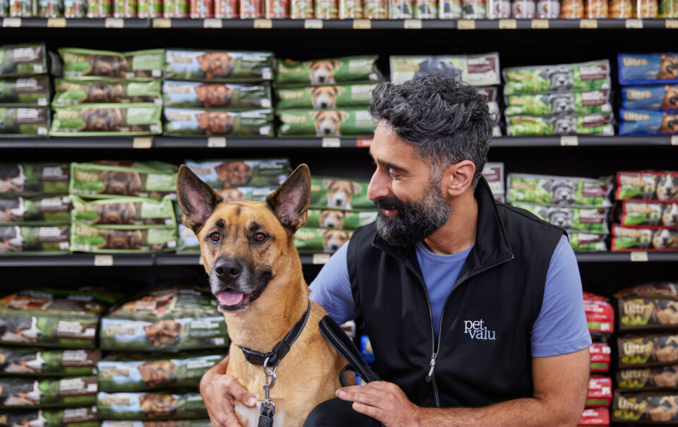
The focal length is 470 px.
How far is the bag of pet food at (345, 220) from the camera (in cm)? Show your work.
Endpoints: (307, 218), (374, 221)
Real span ≈ 37.7 cm
Span in pixels = √((374 − 307)² + (221 − 218)²) = 67 px
Depth = focal length × real span ÷ span in pixels = 470 × 37.7 ÷ 67 = 264.5 cm
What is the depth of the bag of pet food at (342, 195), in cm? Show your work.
Endpoints: (310, 200), (374, 204)
Real span ≈ 36.3 cm
Span in pixels = √((374 − 310)² + (204 − 200)²) = 64 px
Depth = focal length × real span ÷ span in pixels = 470 × 36.3 ÷ 64 = 266.6 cm
